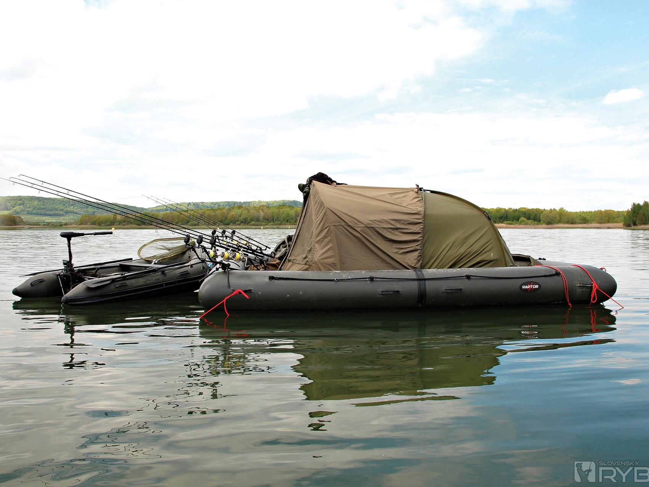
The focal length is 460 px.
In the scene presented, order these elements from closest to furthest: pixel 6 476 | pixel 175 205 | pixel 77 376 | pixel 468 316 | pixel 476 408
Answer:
pixel 6 476
pixel 476 408
pixel 77 376
pixel 468 316
pixel 175 205

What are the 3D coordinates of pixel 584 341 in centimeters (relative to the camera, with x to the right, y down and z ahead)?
(392, 147, 696)

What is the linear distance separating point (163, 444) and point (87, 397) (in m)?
1.50

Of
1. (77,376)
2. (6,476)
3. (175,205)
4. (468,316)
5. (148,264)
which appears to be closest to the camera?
(6,476)

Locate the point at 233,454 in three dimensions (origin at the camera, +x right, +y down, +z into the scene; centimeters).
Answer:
(-70, 161, 355)

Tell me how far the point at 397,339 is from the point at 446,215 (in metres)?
3.56

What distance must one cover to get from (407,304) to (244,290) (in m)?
3.06

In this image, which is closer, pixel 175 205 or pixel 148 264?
pixel 148 264

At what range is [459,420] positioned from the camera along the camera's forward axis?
4089 mm

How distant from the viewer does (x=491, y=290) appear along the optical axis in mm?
8935

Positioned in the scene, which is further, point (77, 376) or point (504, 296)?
point (504, 296)

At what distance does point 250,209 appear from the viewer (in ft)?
259

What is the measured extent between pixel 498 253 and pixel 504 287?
0.93 metres

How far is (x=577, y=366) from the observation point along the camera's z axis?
5.67 m

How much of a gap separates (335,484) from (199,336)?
4.73 meters

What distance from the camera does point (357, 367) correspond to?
18.3ft

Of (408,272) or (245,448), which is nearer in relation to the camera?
(245,448)

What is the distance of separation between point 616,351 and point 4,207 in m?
51.0

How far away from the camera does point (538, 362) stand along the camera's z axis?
5.81m

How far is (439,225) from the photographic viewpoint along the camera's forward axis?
949 centimetres

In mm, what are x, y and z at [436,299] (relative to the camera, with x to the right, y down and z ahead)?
(2131, 1073, 8783)

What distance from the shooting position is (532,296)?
29.8 ft

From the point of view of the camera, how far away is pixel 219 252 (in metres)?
14.8
